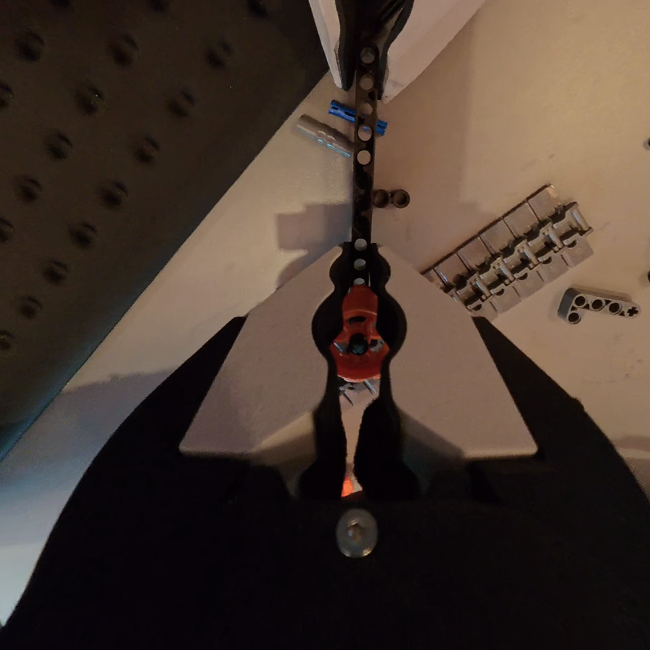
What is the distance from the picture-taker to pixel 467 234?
0.152 meters

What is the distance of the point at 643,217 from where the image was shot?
14.0 cm

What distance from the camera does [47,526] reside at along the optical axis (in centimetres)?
25.0

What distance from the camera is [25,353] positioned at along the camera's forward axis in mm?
176

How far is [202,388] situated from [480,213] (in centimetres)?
13.0

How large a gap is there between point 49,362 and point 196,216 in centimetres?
9.7

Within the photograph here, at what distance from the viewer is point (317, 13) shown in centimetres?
9.7

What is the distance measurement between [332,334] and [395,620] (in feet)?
0.221

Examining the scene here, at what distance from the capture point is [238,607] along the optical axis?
0.159 ft

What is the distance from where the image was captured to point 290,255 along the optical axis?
0.165m

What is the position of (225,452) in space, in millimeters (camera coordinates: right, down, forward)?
(-17, 21, 68)

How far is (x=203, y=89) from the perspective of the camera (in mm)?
123

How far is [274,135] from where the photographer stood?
0.473 ft

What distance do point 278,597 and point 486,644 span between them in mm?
24

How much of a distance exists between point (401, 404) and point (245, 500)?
32 millimetres

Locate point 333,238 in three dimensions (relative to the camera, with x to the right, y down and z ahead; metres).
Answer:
(0.005, -0.040, 0.160)

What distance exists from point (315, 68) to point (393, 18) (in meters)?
0.037

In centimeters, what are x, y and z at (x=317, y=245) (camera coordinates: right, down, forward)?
(-0.3, -3.7, 16.2)
